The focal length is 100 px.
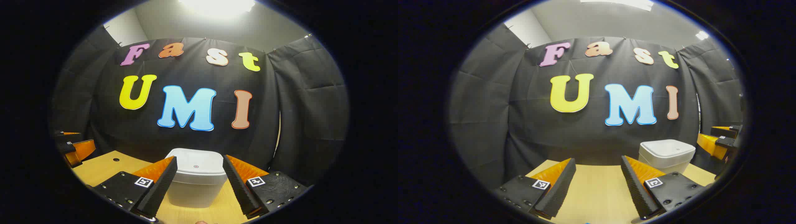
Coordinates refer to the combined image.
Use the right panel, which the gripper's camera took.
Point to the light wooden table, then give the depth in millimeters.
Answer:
(597, 186), 397 millimeters

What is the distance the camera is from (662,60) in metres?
0.668

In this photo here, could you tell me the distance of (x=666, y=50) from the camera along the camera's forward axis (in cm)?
67.6

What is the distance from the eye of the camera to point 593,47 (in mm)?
698

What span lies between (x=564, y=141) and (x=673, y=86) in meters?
1.017

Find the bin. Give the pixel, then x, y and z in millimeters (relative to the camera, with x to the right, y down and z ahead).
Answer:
(666,155), at (219, 149, 226)

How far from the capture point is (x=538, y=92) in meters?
0.669

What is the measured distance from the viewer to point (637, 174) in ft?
0.283

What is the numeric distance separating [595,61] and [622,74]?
0.793ft

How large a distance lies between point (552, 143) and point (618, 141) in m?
0.473

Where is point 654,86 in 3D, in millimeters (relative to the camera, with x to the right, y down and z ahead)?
(453, -244, 649)

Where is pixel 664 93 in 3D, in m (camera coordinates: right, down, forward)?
(0.536, -0.182, 0.641)

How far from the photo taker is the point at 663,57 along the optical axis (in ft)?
2.197

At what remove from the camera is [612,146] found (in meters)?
0.637

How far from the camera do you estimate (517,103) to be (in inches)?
26.33

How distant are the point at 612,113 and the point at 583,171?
48.5 centimetres
